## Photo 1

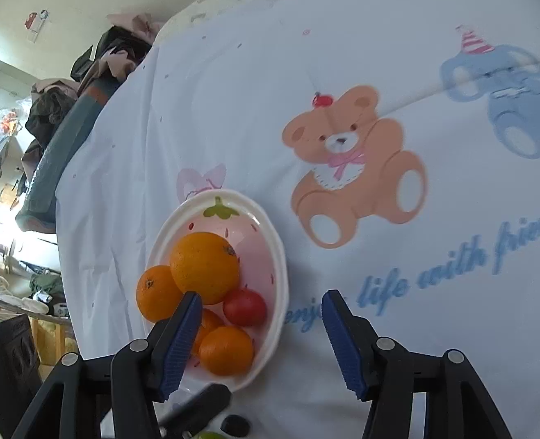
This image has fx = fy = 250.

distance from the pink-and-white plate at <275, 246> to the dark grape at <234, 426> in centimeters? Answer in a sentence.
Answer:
The Euclidean distance from the pink-and-white plate at <275, 246> to the dark grape at <234, 426> measures 15.8 centimetres.
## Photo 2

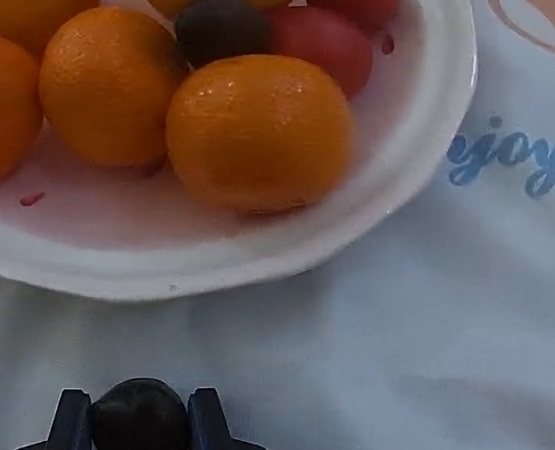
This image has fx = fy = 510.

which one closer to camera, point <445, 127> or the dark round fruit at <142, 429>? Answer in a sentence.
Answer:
Between point <445, 127> and the dark round fruit at <142, 429>, the one that comes first in depth is the dark round fruit at <142, 429>.
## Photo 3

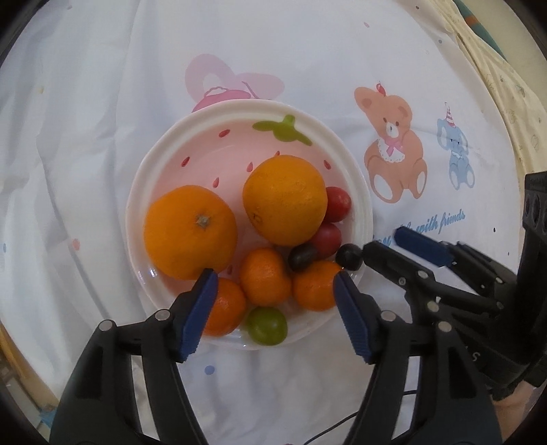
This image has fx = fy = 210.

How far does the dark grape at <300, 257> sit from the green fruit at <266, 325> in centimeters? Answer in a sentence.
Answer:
As the crow flies, the green fruit at <266, 325> to the dark grape at <300, 257> is 5.6 centimetres.
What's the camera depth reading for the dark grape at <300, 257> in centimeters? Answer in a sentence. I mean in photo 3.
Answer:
From where the picture was taken, the dark grape at <300, 257> is about 14.5 centimetres away.
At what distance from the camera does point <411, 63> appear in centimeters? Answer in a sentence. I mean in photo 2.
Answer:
In camera coordinates, point <411, 63> has a depth of 14.4 centimetres.
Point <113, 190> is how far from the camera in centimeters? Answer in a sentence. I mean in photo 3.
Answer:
The distance between the lens and point <113, 190> is 12.6 centimetres.
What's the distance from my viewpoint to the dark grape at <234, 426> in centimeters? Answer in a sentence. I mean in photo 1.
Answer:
The z-distance from the camera to the dark grape at <234, 426> is 15.8 centimetres.
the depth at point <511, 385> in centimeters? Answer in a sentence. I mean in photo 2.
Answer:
Looking through the camera, point <511, 385> is about 11.9 centimetres away.
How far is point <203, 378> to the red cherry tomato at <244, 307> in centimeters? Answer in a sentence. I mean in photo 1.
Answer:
As the crow flies, point <203, 378> to the red cherry tomato at <244, 307> is 8.9 centimetres.
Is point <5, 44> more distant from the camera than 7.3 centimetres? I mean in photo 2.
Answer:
Yep
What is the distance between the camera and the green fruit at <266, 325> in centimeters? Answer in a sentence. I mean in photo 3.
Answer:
The green fruit at <266, 325> is at a depth of 13.9 centimetres.
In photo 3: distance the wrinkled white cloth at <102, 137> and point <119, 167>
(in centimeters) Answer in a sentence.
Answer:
The distance of the wrinkled white cloth at <102, 137> from point <119, 167> is about 3.5 centimetres.
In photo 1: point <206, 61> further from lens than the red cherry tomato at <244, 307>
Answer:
Yep
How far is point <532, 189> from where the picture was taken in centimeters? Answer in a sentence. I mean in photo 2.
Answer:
Relative to the camera, point <532, 189> sits at a depth of 13.6 centimetres.
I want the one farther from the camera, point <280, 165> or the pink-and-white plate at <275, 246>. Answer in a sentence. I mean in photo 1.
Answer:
Out of point <280, 165> and the pink-and-white plate at <275, 246>, the one further from the camera is point <280, 165>.
